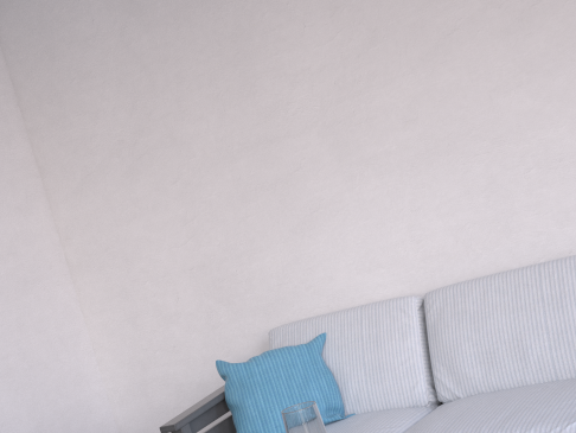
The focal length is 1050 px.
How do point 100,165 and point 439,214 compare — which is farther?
point 100,165

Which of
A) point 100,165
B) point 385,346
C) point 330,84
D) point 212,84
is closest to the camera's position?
point 385,346

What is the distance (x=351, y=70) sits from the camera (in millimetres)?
3930

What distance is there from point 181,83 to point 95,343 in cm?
130

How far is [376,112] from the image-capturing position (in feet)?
12.8

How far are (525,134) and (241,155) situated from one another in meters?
1.15

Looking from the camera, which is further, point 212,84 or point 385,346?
point 212,84

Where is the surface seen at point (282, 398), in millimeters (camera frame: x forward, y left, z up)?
(3683, 19, -637)

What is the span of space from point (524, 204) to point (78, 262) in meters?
2.08

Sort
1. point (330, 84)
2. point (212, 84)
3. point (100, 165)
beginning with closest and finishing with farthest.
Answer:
1. point (330, 84)
2. point (212, 84)
3. point (100, 165)

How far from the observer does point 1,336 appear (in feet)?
14.3

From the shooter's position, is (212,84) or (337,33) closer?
(337,33)

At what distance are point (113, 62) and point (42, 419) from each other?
5.11 feet

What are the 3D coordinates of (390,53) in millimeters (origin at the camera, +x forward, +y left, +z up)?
(3843, -367, 584)

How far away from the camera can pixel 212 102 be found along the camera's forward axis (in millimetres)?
4253

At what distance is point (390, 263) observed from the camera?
3964 millimetres

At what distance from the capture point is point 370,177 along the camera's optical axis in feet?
13.0

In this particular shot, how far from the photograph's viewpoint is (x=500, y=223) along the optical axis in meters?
3.73

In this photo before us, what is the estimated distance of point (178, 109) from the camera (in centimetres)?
435

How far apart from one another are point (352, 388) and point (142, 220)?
130cm

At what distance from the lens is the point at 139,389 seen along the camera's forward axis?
15.3 feet

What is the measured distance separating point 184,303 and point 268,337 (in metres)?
0.43

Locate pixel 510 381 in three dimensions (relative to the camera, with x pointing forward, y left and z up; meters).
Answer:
(3.45, -0.72, -0.53)
